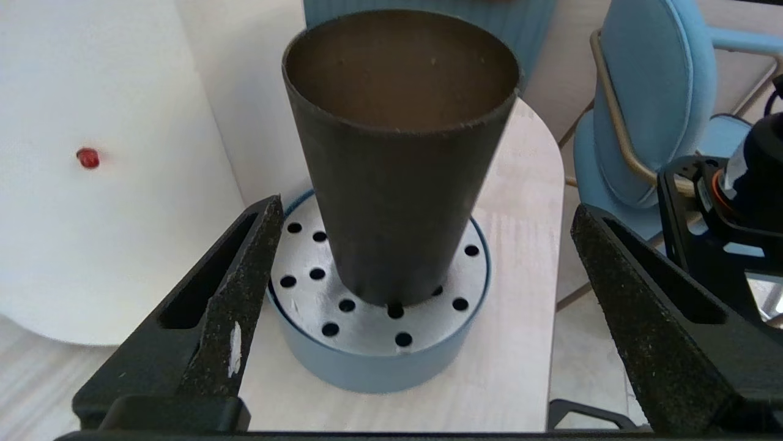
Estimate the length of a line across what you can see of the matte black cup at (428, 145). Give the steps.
Real span ≈ 6.5 cm
Edge pixels: (311, 178), (504, 125)
Span in the image = √((504 − 311)² + (178 − 125)²) = 200 px
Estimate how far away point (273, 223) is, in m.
0.121
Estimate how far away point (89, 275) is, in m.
0.163
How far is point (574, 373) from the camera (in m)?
0.970
